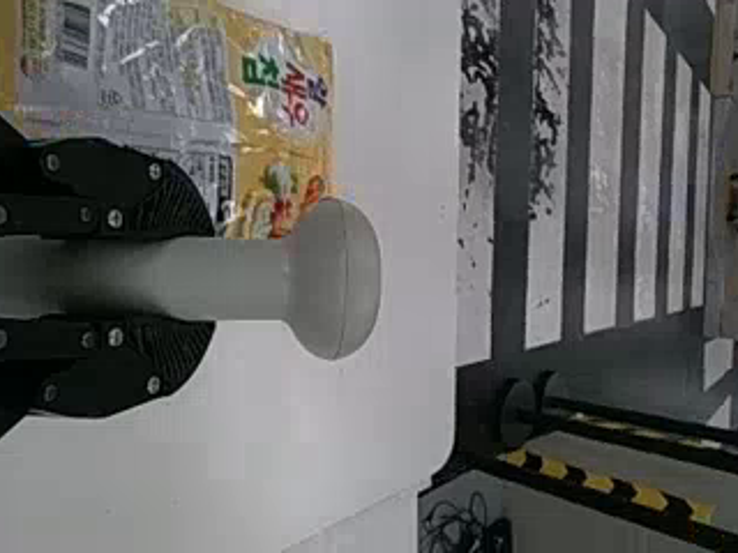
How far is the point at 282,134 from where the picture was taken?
34.8cm

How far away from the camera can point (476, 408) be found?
82.34 inches

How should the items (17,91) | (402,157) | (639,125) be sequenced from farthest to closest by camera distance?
1. (639,125)
2. (402,157)
3. (17,91)

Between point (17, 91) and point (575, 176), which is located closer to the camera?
point (17, 91)

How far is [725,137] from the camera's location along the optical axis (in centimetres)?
559.9

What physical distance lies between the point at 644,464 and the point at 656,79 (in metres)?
2.962

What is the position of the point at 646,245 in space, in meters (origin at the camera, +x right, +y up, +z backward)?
(2.069, 0.233, -3.700)

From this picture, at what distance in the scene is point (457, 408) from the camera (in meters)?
2.000

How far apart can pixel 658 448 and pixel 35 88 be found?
2153 mm

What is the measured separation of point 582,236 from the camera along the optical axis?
2.824m

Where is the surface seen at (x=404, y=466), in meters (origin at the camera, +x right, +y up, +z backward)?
(0.040, -0.214, -0.563)

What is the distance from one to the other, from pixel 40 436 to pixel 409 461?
1.236ft

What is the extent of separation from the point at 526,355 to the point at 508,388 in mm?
234

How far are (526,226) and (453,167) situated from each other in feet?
6.039

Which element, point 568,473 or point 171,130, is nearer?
point 171,130

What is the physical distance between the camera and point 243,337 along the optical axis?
1.329 feet

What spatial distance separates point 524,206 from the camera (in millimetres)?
2310

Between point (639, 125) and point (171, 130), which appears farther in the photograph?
point (639, 125)

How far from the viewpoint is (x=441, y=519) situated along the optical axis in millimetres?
1932

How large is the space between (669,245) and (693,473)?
267.9 cm

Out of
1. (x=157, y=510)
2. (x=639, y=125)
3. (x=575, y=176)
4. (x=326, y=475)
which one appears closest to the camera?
(x=157, y=510)

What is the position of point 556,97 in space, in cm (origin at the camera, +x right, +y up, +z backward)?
(95.1, 90.8, -251.8)

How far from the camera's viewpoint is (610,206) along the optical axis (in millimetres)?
3108
